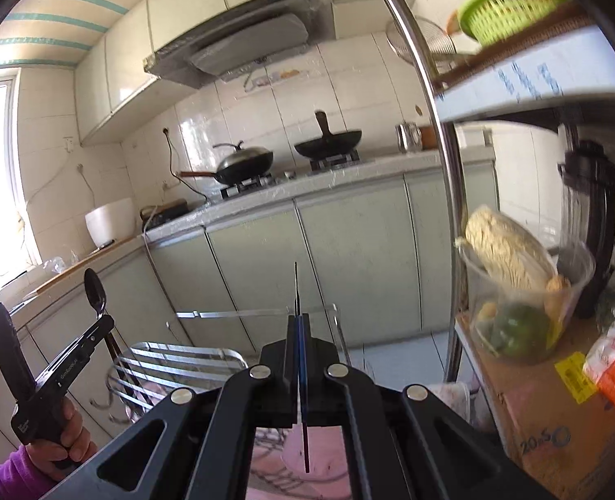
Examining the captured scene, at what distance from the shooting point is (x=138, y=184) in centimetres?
155.8

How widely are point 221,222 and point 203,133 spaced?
32.41 inches

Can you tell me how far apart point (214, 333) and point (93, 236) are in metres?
0.901

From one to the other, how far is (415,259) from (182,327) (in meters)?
1.174

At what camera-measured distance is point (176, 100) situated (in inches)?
50.38

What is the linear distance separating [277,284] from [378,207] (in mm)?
496

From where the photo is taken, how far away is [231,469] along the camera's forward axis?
0.122 feet

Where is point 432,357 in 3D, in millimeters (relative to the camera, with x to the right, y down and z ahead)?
(536, 450, 911)

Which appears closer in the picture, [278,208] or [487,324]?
[487,324]

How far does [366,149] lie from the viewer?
1.293 meters

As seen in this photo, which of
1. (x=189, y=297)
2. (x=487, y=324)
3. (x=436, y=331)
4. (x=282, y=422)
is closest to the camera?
(x=282, y=422)

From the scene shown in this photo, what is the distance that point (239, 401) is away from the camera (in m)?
0.059

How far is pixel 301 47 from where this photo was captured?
1096 mm

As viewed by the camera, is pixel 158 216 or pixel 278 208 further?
pixel 158 216

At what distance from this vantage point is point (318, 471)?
126 millimetres

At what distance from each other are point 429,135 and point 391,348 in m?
0.977

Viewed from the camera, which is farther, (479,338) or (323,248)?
(323,248)

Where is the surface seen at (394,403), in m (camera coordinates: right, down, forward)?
(0.028, 0.047, 0.065)

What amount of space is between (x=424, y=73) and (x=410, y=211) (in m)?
0.577

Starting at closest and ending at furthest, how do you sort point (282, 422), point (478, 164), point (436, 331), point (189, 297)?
point (282, 422), point (478, 164), point (436, 331), point (189, 297)

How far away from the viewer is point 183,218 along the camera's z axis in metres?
0.965

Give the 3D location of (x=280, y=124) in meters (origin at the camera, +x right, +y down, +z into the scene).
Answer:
(-0.148, -0.716, 1.313)

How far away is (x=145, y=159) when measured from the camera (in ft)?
4.871
